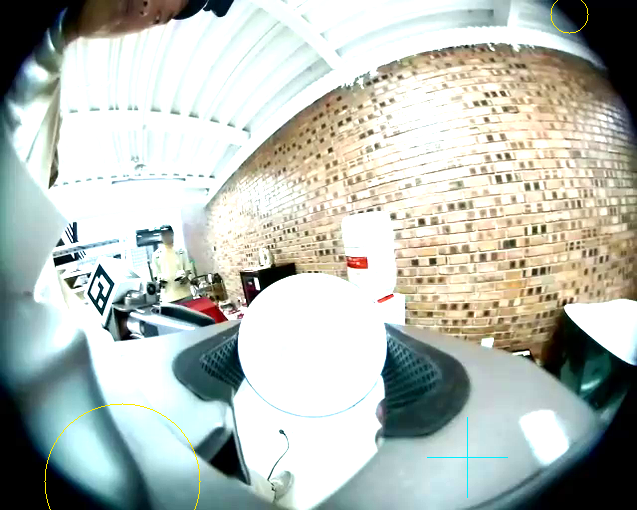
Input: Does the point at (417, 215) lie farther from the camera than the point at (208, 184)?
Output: No
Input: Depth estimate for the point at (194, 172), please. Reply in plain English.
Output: Relative to the camera, the point at (194, 172) sits at a depth of 227.1 cm.
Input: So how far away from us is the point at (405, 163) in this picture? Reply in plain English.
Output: From the lens, the point at (405, 163) is about 76.6 cm away.
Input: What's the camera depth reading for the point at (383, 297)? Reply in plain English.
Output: Along the camera's viewing axis, the point at (383, 297) is 67.5 cm out.
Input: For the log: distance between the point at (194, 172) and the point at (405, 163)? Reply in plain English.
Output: A string stretched from the point at (194, 172) to the point at (405, 163) would measure 339.9 cm.
